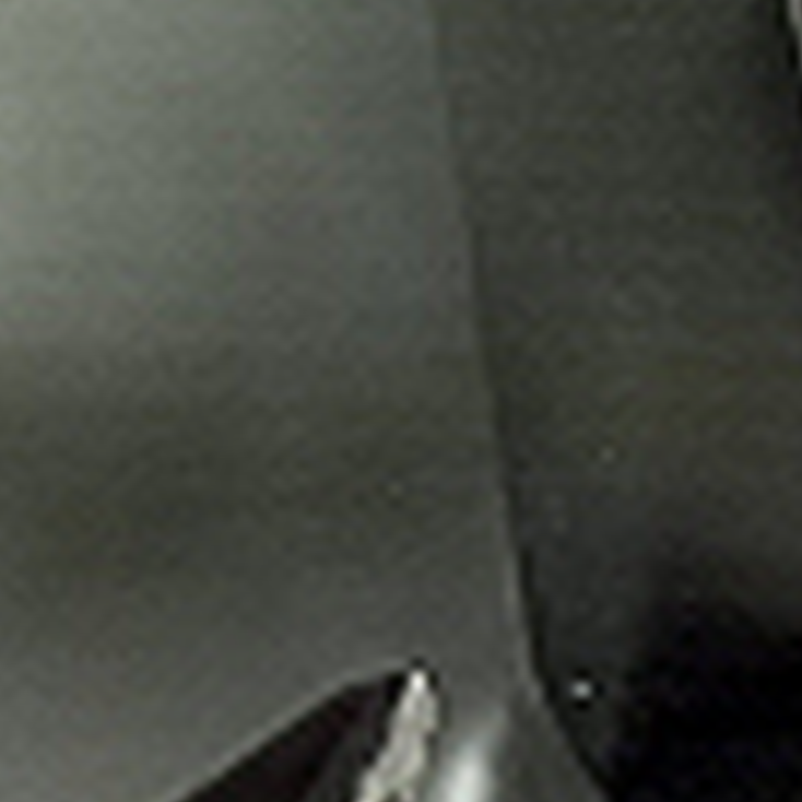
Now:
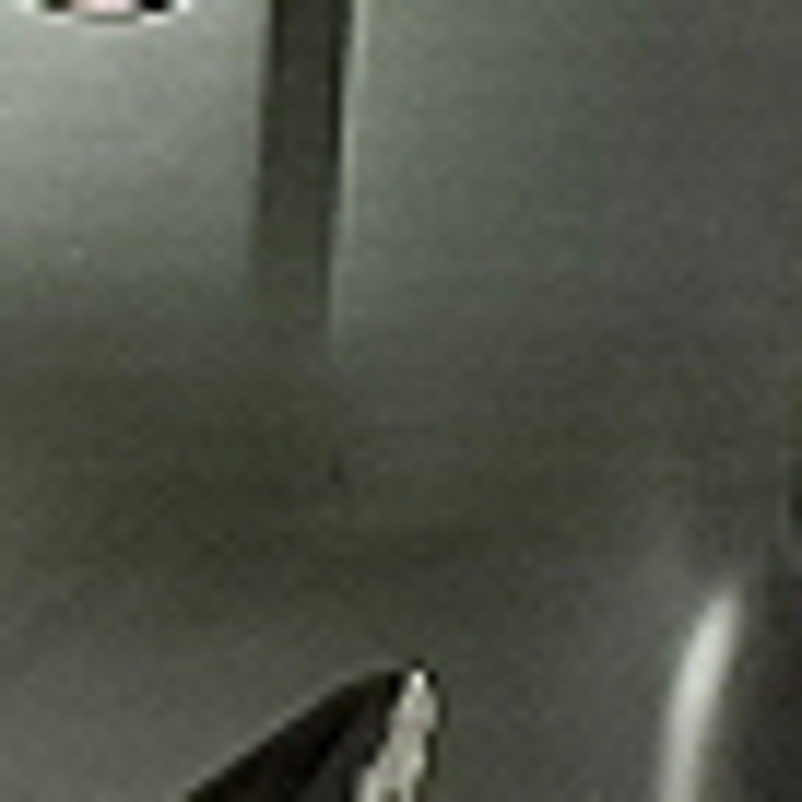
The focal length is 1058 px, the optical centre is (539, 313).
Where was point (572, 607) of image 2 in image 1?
out of view
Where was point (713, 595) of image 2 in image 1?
[453, 772]
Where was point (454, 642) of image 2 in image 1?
out of view
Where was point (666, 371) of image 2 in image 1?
[348, 562]
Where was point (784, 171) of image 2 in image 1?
[442, 302]
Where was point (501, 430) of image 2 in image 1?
[161, 698]
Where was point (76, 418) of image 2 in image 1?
out of view
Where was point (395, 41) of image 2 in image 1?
out of view
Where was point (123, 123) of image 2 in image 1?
out of view
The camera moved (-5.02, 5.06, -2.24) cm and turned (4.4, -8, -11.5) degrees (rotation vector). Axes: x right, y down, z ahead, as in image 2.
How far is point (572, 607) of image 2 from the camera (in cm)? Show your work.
Same point in image 1: out of view, so can't triangulate
Estimated depth ≈ 23.4 cm
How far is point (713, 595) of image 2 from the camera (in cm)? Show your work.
Same point in image 1: (453, 772)
Lens distortion: small
With the camera's turn undone = (453, 772) rotated by (-4.4, 8, 11.5) degrees = (499, 855)
Disparity in y = 855 − 595 = 260 px
Pixels from centre = 855 − 313 = 542 px
Depth = (focal length × move down − pixels from centre × move ahead) ÷ disparity = (1058 × 5.06 − 542 × (-2.24)) ÷ 260 = (5353.48 − (-1214.08)) ÷ 260 = 6567.56 ÷ 260 = 25.3 cm
